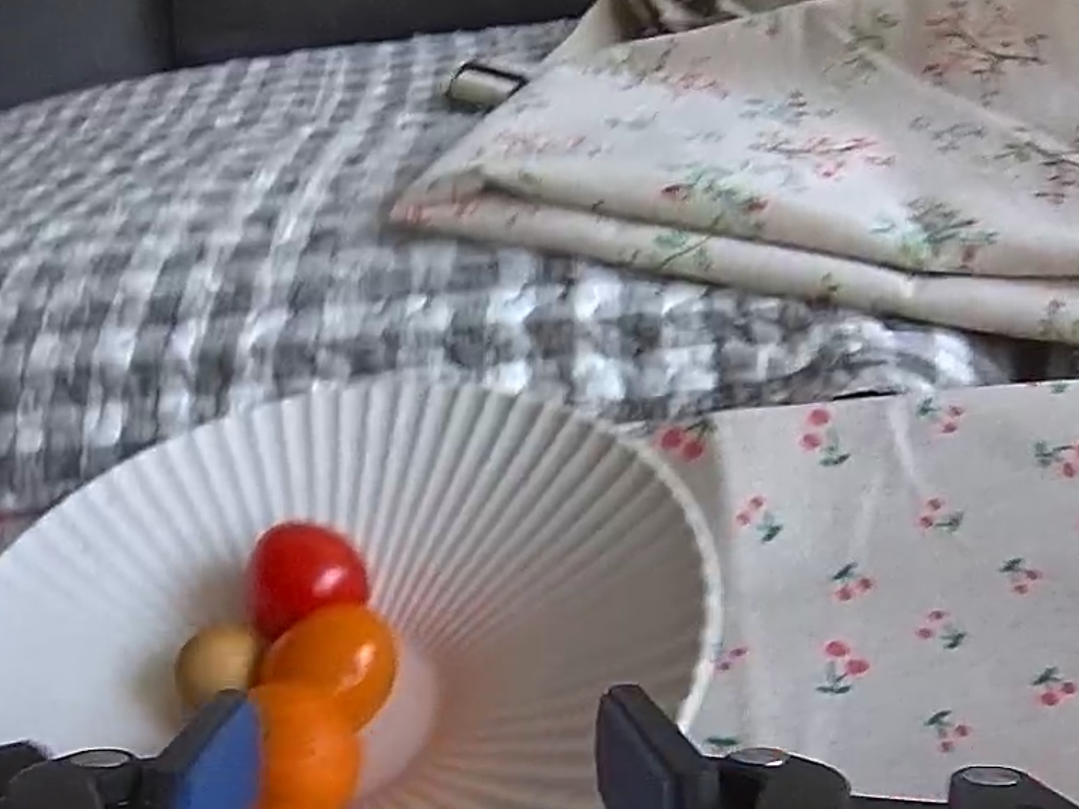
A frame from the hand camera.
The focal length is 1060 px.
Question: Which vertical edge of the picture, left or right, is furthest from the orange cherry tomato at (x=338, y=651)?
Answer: right

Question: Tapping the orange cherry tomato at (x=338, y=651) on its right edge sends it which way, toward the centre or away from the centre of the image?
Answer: away from the centre

